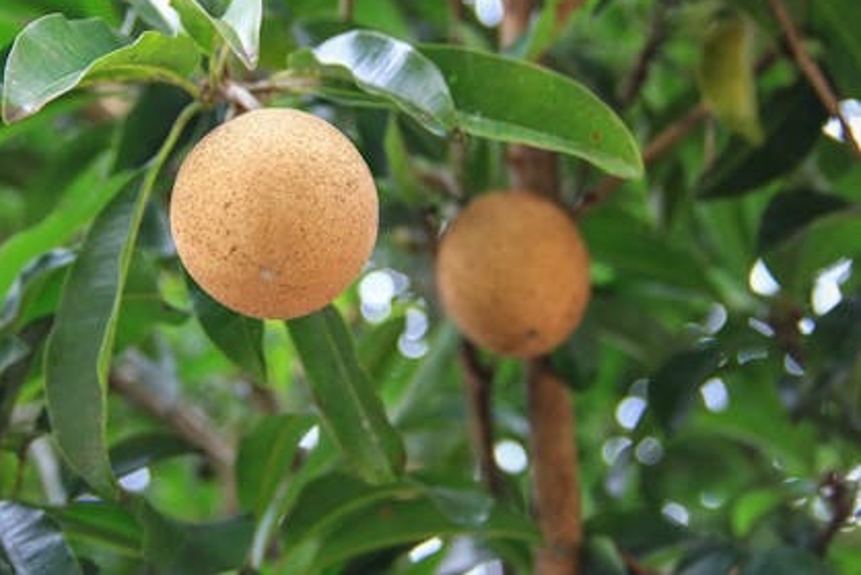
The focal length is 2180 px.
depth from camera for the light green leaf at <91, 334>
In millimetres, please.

681

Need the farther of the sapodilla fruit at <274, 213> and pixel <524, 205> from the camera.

pixel <524, 205>

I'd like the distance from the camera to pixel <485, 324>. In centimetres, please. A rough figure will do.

84

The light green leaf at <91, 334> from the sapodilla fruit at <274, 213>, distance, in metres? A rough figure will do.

0.09

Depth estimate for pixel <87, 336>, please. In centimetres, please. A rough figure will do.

68

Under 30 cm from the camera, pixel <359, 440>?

nope

